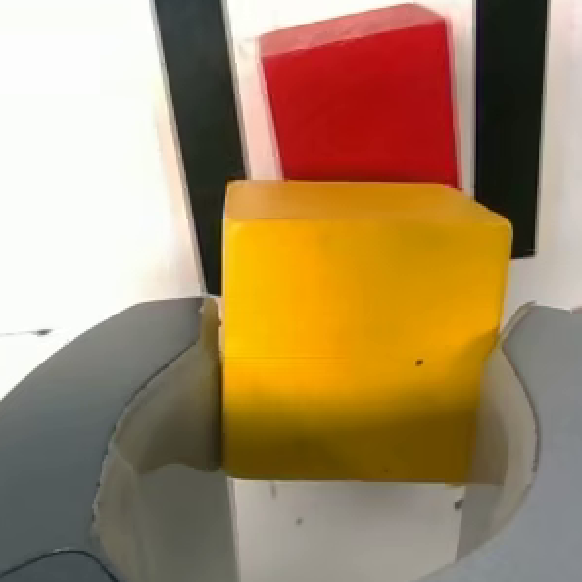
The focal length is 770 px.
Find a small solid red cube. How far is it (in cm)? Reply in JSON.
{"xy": [357, 87], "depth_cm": 16.0}
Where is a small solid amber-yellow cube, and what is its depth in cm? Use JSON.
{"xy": [363, 296], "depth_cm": 10.8}
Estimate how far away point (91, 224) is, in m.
0.221
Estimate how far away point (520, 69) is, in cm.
19.6
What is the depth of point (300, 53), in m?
0.157
